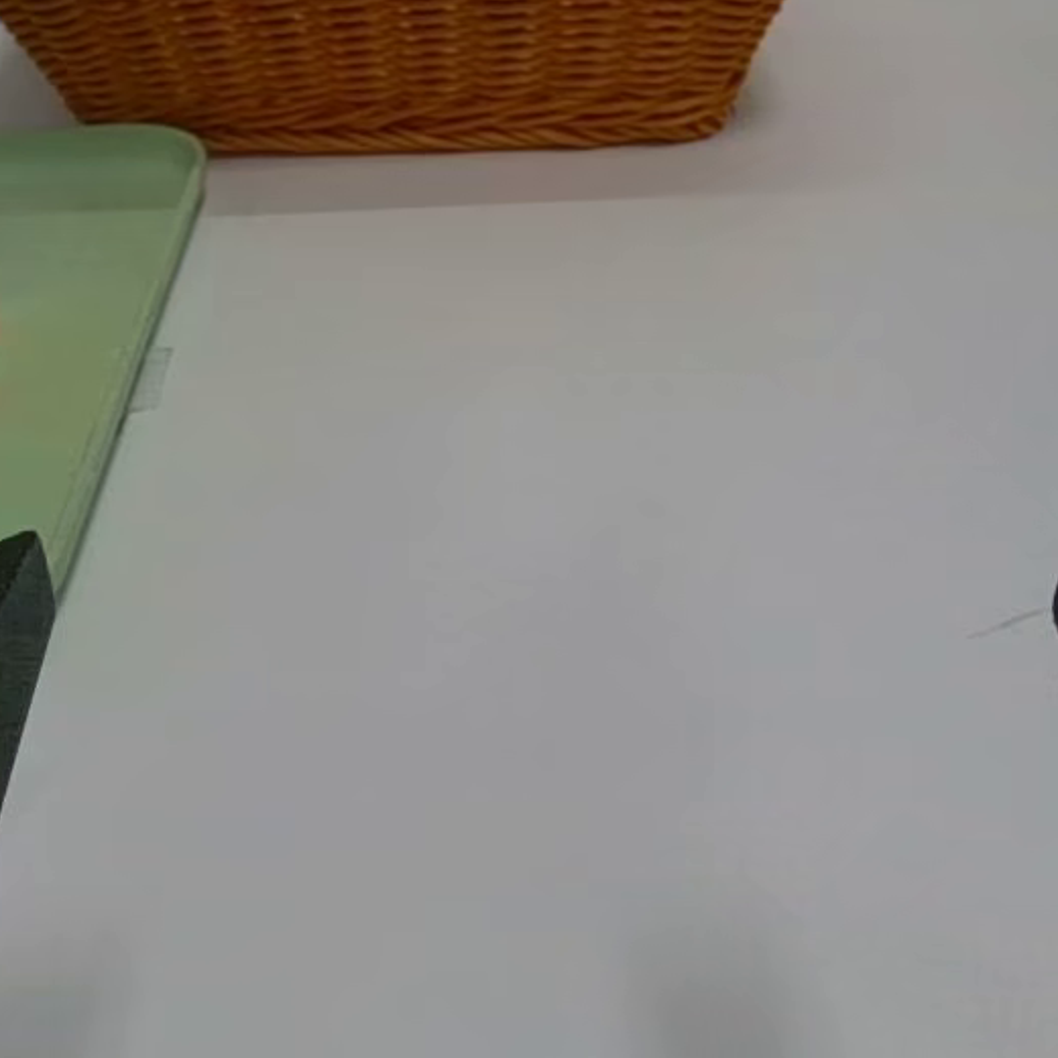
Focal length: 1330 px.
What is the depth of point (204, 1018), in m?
0.207
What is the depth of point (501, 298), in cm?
37.5
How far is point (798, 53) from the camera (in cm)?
50.9
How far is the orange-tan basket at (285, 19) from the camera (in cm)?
42.3
